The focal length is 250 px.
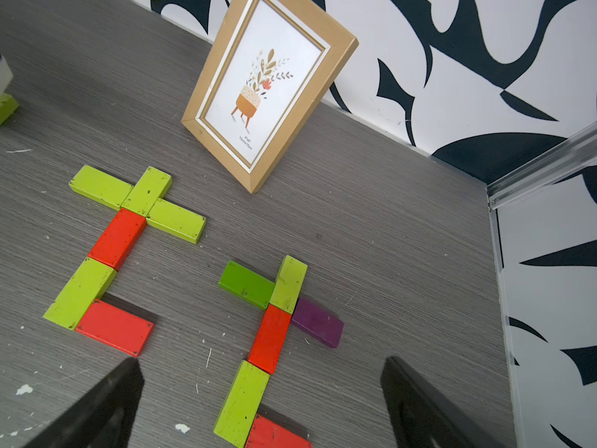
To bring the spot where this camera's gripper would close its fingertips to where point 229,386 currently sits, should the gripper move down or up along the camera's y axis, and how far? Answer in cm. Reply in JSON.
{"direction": "down", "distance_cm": 9.7}

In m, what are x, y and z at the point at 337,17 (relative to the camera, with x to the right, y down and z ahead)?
(0.058, -0.300, 0.405)

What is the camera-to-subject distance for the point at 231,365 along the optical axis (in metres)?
0.25

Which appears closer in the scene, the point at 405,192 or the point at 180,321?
the point at 180,321

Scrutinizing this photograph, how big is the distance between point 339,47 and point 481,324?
381 millimetres

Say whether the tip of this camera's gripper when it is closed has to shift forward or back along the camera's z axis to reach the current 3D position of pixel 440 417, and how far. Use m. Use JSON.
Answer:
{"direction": "back", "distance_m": 0.024}

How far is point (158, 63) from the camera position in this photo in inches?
15.23

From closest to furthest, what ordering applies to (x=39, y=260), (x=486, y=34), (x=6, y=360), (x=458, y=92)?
(x=6, y=360)
(x=39, y=260)
(x=486, y=34)
(x=458, y=92)

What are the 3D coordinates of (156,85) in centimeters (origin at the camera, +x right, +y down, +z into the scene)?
(-22.4, -20.2, 36.7)

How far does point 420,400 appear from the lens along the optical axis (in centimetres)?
7.8

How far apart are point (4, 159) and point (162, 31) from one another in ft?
1.06

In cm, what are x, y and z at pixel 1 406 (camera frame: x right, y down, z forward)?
(-24.7, 14.2, 17.5)

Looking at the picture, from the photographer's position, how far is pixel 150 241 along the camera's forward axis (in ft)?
0.87

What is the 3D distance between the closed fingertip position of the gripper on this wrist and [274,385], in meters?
0.19

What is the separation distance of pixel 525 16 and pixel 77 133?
0.60 meters

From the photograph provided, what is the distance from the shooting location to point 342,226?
0.37 metres

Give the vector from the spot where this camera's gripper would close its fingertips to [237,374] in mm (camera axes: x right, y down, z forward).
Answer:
(-49, 85, 143)

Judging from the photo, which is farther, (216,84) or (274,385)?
(216,84)

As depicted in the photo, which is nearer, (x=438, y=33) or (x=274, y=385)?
(x=274, y=385)

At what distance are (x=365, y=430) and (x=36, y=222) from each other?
40.5cm

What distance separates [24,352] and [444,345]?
1.498 feet

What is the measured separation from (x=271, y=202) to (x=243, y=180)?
0.05m

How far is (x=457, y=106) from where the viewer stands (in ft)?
1.52

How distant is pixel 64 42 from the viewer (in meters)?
0.35

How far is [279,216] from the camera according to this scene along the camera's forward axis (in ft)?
1.11

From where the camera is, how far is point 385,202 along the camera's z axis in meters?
0.42

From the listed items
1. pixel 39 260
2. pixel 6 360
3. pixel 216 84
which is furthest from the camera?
pixel 216 84
